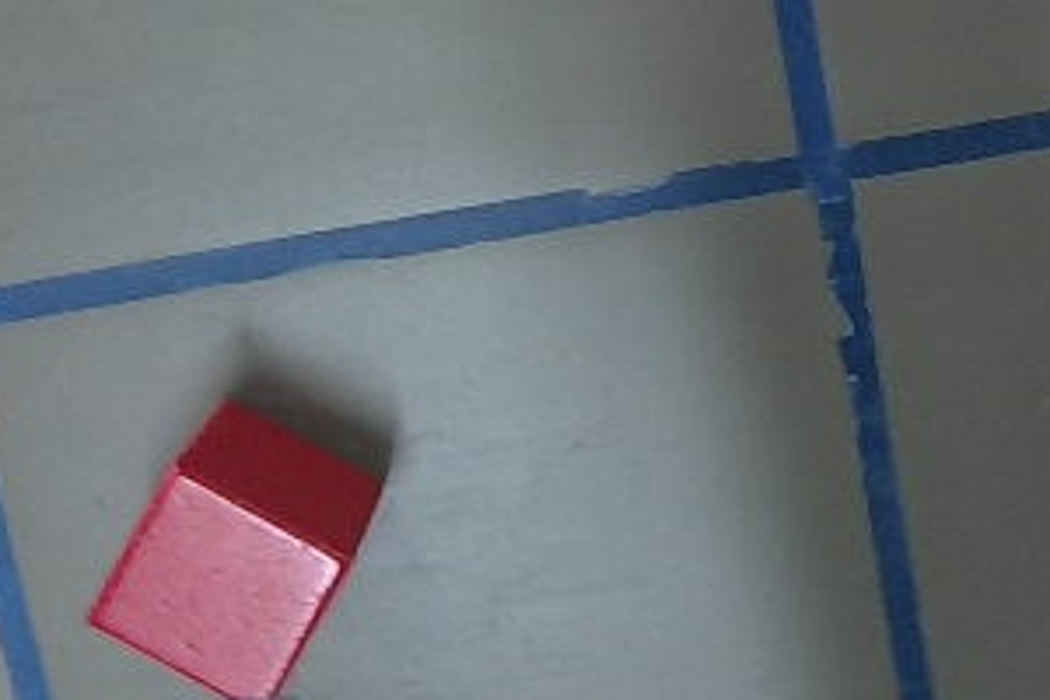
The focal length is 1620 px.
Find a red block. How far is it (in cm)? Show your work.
Position in the image: (236, 561)
Edges: (176, 668), (302, 441)
Span in the image = √((302 - 176)² + (668 - 441)²) = 260 px
Real span ≈ 6.1 cm
Depth = focal length × real span / span in the image = 1620 × 6.1 / 260 = 38.0 cm
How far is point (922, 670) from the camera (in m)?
0.436
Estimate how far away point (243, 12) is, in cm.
39.7
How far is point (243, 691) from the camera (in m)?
0.392
